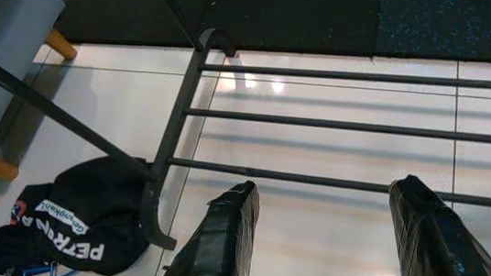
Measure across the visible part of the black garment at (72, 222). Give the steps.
Actual size ≈ 21.2 cm
Edge pixels: (71, 167), (73, 269)
Size in pixels = √((73 − 71)² + (269 − 167)²) = 102 px
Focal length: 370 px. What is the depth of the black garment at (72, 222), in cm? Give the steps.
Depth = focal length × actual size ÷ size in pixels = 370 × 21.2 ÷ 102 = 76.9 cm
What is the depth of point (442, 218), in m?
0.079
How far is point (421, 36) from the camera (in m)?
0.766
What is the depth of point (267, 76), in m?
0.821
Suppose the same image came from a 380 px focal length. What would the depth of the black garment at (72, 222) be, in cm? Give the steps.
Depth = focal length × actual size ÷ size in pixels = 380 × 21.2 ÷ 102 = 79.0 cm
